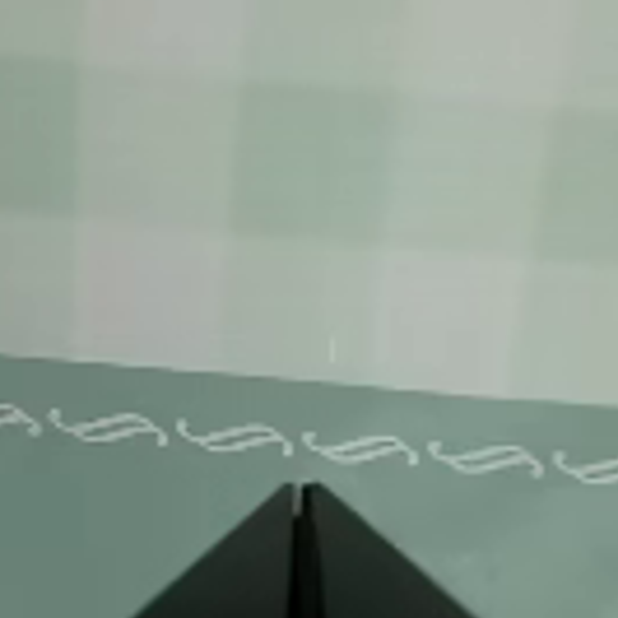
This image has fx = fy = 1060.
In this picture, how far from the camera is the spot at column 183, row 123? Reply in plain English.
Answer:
The estimated depth of the spot at column 183, row 123 from the camera is 11.2 in.
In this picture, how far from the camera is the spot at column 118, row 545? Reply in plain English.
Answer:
The estimated depth of the spot at column 118, row 545 from the camera is 12.8 in.
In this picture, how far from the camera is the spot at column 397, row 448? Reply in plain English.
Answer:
The estimated depth of the spot at column 397, row 448 from the camera is 12.5 in.
